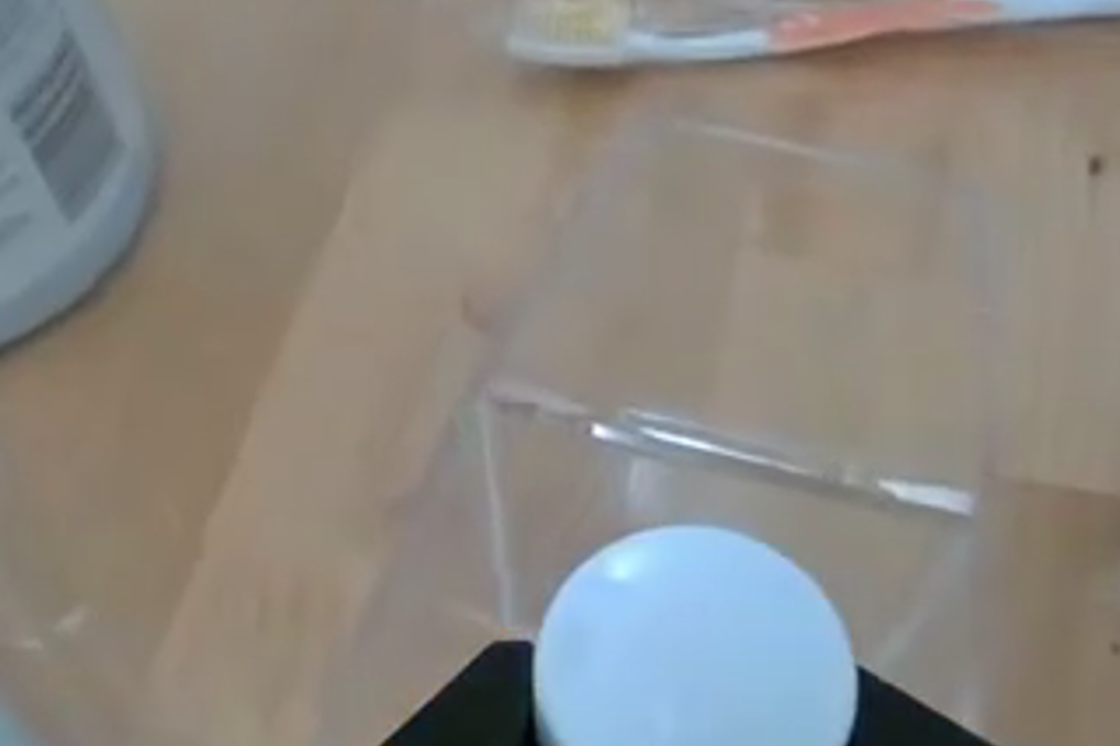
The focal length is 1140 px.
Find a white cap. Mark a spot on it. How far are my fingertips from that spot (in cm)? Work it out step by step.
Where the fingertips would meet: pixel (656, 683), depth ≈ 11.0 cm
White cap: pixel (694, 649), depth ≈ 7.7 cm
Ahead = object depth - fingertip depth = 7.7 - 11.0 = -3.3 cm
Right of the fingertips ≈ 0.0 cm
Down from the fingertips ≈ -0.8 cm
Total distance = √(ahead² + right² + down²) = √((-3.3)² + 0.0² + (-0.8)²) = 3.4 cm
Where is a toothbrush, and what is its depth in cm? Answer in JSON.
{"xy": [586, 22], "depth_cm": 29.4}
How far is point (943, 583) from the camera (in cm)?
21.8
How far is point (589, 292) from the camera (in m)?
0.254
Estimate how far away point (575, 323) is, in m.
0.250
